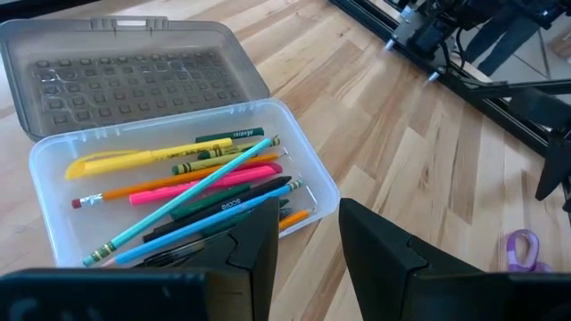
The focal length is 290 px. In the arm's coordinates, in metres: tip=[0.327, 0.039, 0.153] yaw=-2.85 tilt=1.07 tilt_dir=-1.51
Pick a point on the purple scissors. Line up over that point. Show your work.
Purple scissors: pixel (532, 263)
Where the gripper would land: (223, 304)
Gap right in the image ≈ 0.402 m
Gap up in the image ≈ 0.083 m
Image right, in the arm's axes = (cos(yaw), sin(yaw)) = (cos(-2.85), sin(-2.85)) = (-0.958, -0.287)
Image up, in the arm's axes = (-sin(yaw), cos(yaw)) = (0.287, -0.958)
Move = gap right * image right + gap up * image up = 0.402 * (-0.958, -0.287) + 0.083 * (0.287, -0.958) = (-0.361, -0.195) m
Target = tip + move = (0.327, 0.039) + (-0.361, -0.195) = (-0.034, -0.156) m
Length of the move = sqrt((-0.361)^2 + (-0.195)^2) = 0.410 m
Lined up before the move (within 0.02 m)? 0.410 >= 0.02, so no
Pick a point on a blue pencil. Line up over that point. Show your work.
Blue pencil: pixel (220, 217)
Where the gripper would land: (223, 304)
Gap right in the image ≈ -0.014 m
Gap up in the image ≈ 0.067 m
Image right, in the arm's axes = (cos(yaw), sin(yaw)) = (cos(-2.85), sin(-2.85)) = (-0.958, -0.287)
Image up, in the arm's axes = (-sin(yaw), cos(yaw)) = (0.287, -0.958)
Move = gap right * image right + gap up * image up = -0.014 * (-0.958, -0.287) + 0.067 * (0.287, -0.958) = (0.033, -0.060) m
Target = tip + move = (0.327, 0.039) + (0.033, -0.060) = (0.360, -0.021) m
Length of the move = sqrt(0.033^2 + (-0.060)^2) = 0.068 m
Lined up before the move (within 0.02 m)? 0.068 >= 0.02, so no
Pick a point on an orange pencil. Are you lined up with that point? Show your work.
Orange pencil: pixel (90, 201)
Where the gripper would land: (223, 304)
Gap right in the image ≈ -0.116 m
Gap up in the image ≈ 0.063 m
Image right, in the arm's axes = (cos(yaw), sin(yaw)) = (cos(-2.85), sin(-2.85)) = (-0.958, -0.287)
Image up, in the arm's axes = (-sin(yaw), cos(yaw)) = (0.287, -0.958)
Move = gap right * image right + gap up * image up = -0.116 * (-0.958, -0.287) + 0.063 * (0.287, -0.958) = (0.129, -0.027) m
Target = tip + move = (0.327, 0.039) + (0.129, -0.027) = (0.456, 0.012) m
Length of the move = sqrt(0.129^2 + (-0.027)^2) = 0.132 m
Lined up (within 0.02 m)? 0.132 >= 0.02, so no
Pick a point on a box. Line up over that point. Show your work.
Box: pixel (82, 227)
Where the gripper would land: (223, 304)
Gap right in the image ≈ -0.115 m
Gap up in the image ≈ 0.043 m
Image right, in the arm's axes = (cos(yaw), sin(yaw)) = (cos(-2.85), sin(-2.85)) = (-0.958, -0.287)
Image up, in the arm's axes = (-sin(yaw), cos(yaw)) = (0.287, -0.958)
Move = gap right * image right + gap up * image up = -0.115 * (-0.958, -0.287) + 0.043 * (0.287, -0.958) = (0.123, -0.008) m
Target = tip + move = (0.327, 0.039) + (0.123, -0.008) = (0.450, 0.031) m
Length of the move = sqrt(0.123^2 + (-0.008)^2) = 0.123 m
Lined up before the move (within 0.02 m)? 0.123 >= 0.02, so no
